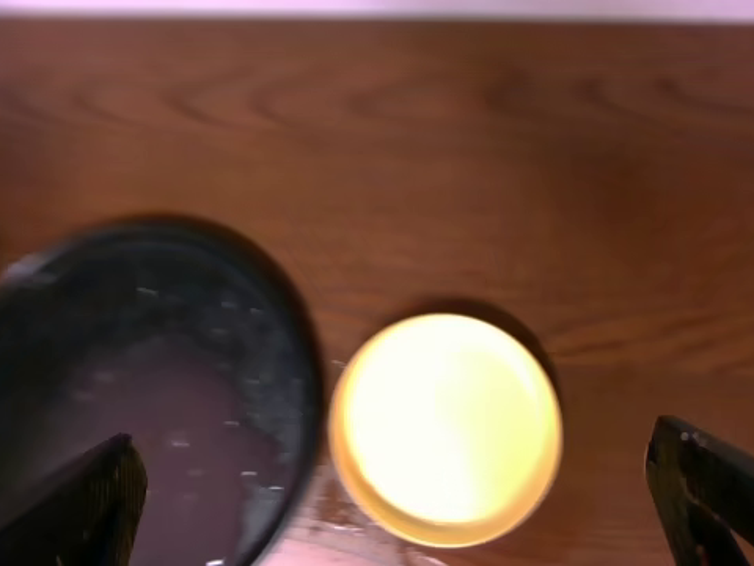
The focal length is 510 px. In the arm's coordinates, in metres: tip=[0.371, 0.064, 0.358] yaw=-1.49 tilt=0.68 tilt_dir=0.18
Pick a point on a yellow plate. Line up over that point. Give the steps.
Yellow plate: pixel (445, 422)
Where the gripper would land: (414, 422)
Offset right in the picture ≈ 0.027 m
Offset up in the picture ≈ 0.001 m
Picture right, in the arm's axes = (cos(yaw), sin(yaw)) = (cos(-1.49), sin(-1.49)) = (0.081, -0.997)
Picture up, in the arm's axes = (-sin(yaw), cos(yaw)) = (0.997, 0.081)
Move = offset right * picture right + offset up * picture up = 0.027 * (0.081, -0.997) + 0.001 * (0.997, 0.081) = (0.003, -0.027) m
Goal = tip + move = (0.371, 0.064) + (0.003, -0.027) = (0.374, 0.037) m
Distance to move = sqrt(0.003^2 + (-0.027)^2) = 0.027 m
Already lined up (within 0.02 m)? 0.027 >= 0.02, so no
